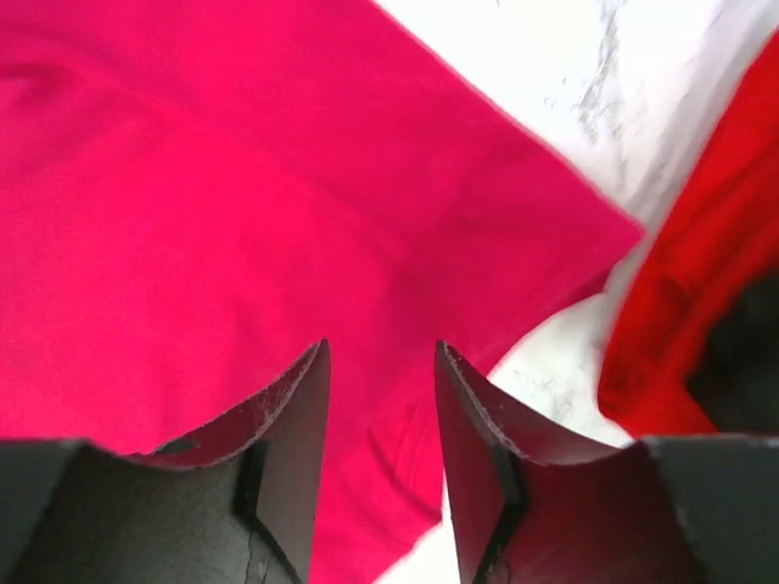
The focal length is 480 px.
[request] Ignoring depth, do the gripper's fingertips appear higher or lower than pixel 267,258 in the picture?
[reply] lower
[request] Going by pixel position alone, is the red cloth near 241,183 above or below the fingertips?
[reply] above
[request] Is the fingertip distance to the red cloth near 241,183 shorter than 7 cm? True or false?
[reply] false
